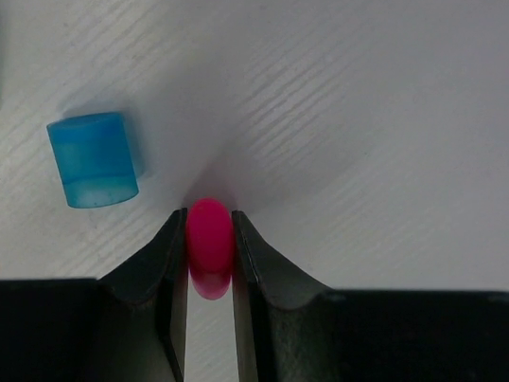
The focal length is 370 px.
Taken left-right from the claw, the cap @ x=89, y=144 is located 41 millimetres left.
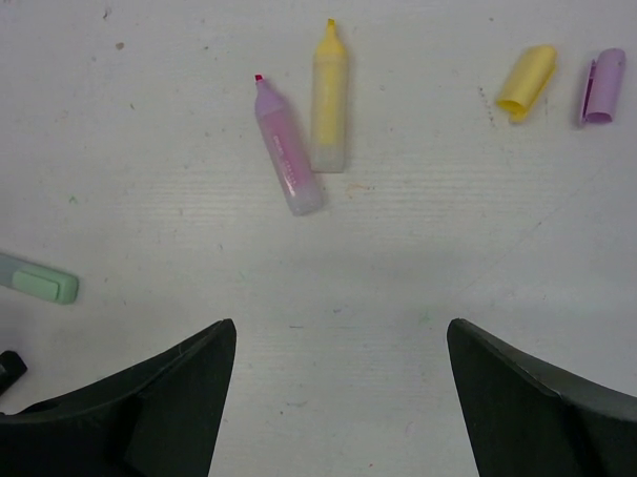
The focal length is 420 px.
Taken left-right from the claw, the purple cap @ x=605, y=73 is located 159 millimetres right.
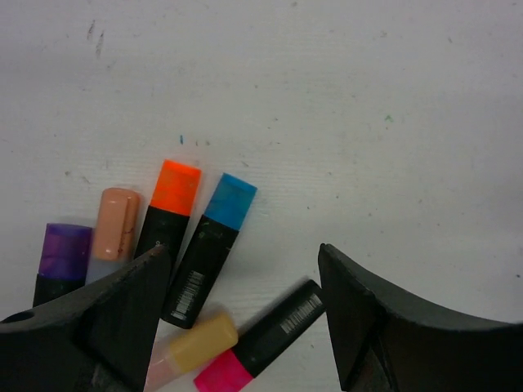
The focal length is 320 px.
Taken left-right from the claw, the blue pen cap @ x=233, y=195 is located 14 millimetres left.
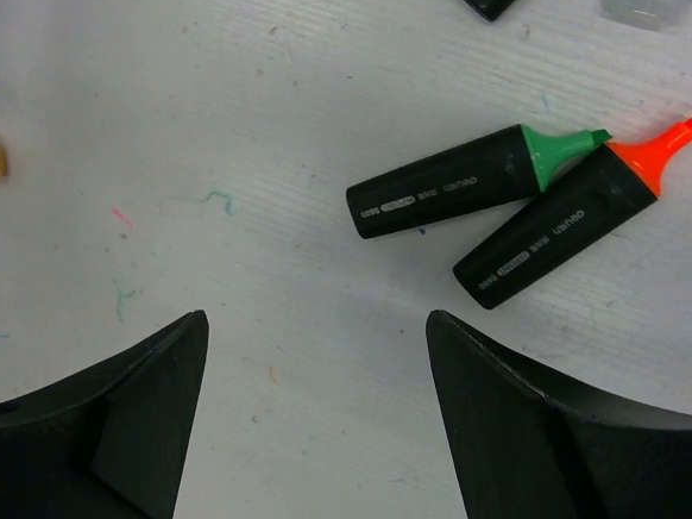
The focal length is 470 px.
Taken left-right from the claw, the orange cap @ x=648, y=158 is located 114 millimetres right.
